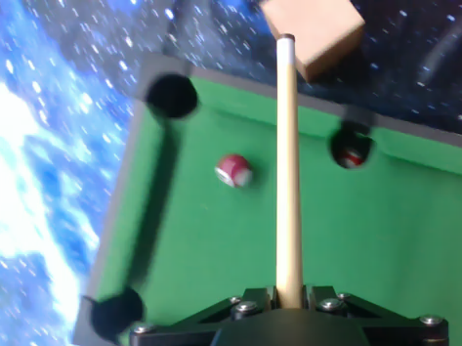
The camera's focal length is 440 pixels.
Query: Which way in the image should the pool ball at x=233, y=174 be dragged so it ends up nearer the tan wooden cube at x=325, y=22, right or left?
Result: Right.
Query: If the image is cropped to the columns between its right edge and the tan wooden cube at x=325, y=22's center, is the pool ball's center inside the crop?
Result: No.
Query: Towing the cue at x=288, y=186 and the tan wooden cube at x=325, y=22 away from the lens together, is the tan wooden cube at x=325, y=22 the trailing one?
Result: No.
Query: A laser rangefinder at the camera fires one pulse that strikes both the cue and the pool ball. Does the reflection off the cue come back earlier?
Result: Yes.
